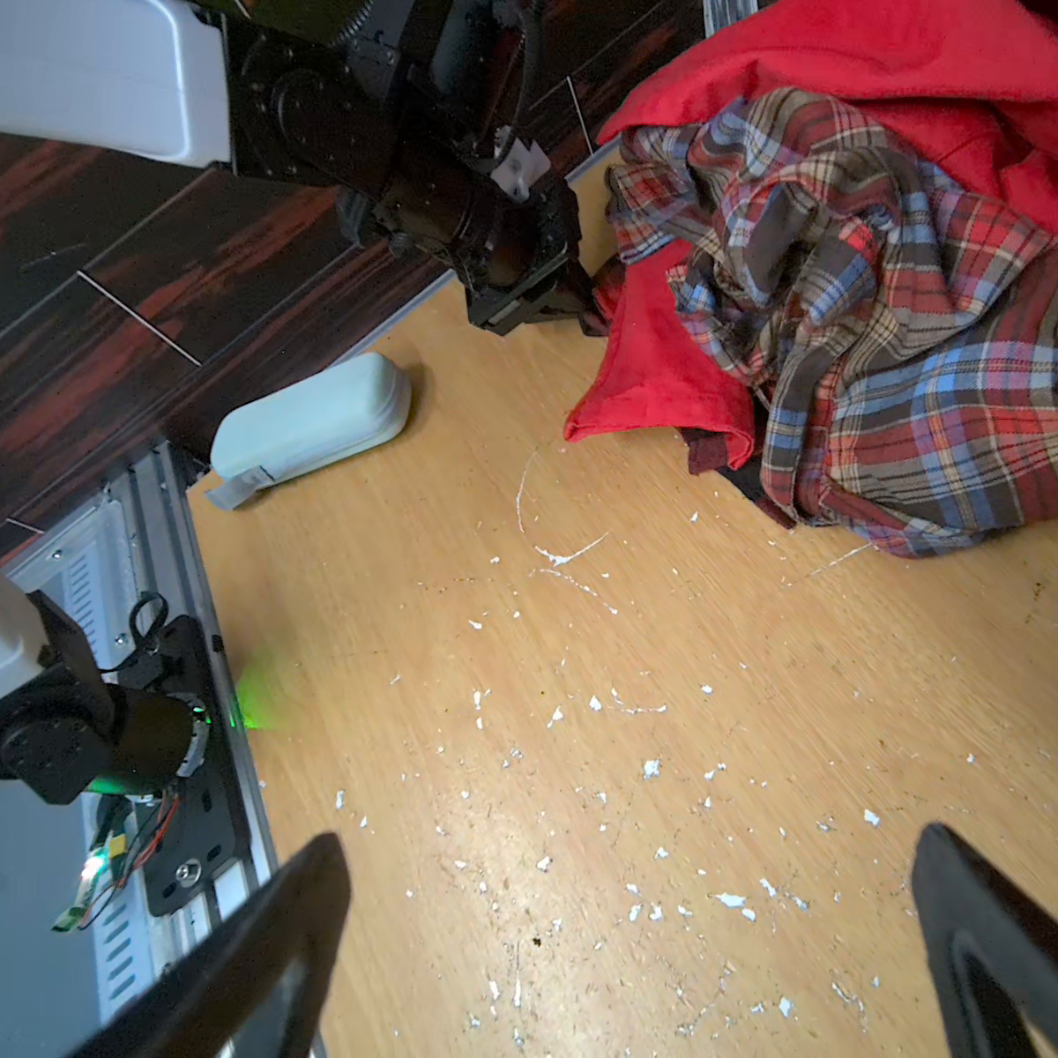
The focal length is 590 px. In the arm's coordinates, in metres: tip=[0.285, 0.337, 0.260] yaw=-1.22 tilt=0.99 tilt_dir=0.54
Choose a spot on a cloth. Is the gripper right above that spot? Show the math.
Cloth: at (873, 295)
Spot straight below the gripper: (740, 859)
Gap right in the image ≈ 0.101 m
Gap up in the image ≈ 0.239 m
Image right, in the arm's axes = (cos(yaw), sin(yaw)) = (cos(-1.22), sin(-1.22)) = (0.344, -0.939)
Image up, in the arm's axes = (-sin(yaw), cos(yaw)) = (0.939, 0.344)
Move = gap right · image right + gap up · image up = 0.101 · (0.344, -0.939) + 0.239 · (0.939, 0.344) = (0.259, -0.013) m
New position = tip + move = (0.285, 0.337) + (0.259, -0.013) = (0.544, 0.324) m
Length of the move = √(0.259² + (-0.013)²) = 0.259 m
Lined up (within 0.02 m)? 0.259 ≥ 0.02, so no
